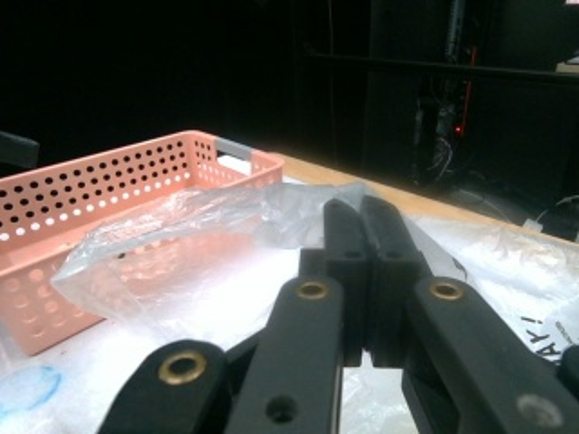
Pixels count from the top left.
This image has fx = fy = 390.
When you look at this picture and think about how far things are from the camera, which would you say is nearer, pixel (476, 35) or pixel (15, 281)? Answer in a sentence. Looking at pixel (476, 35) and pixel (15, 281), the camera sits closer to pixel (15, 281).
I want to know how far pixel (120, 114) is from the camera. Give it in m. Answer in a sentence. The z-distance from the camera to pixel (120, 114) is 1.193 m.
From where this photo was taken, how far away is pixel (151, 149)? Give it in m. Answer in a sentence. Pixel (151, 149) sits 0.542 m from the camera.
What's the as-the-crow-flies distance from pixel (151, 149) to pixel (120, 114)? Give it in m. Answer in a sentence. distance from pixel (151, 149) to pixel (120, 114) is roughly 0.749 m
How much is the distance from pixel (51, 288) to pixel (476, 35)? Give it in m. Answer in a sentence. The distance from pixel (51, 288) to pixel (476, 35) is 2.067 m.
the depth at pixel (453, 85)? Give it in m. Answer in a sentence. The image puts pixel (453, 85) at a depth of 1.897 m.
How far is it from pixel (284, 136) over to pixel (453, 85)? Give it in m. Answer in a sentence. The straight-line distance between pixel (284, 136) and pixel (453, 85) is 0.930 m.
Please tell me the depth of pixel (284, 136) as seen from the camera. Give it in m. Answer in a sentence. The camera is separated from pixel (284, 136) by 1.646 m.
